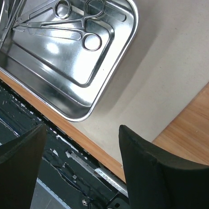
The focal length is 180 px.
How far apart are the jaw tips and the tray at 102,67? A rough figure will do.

12 centimetres.

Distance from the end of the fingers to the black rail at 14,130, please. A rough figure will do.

25 centimetres.

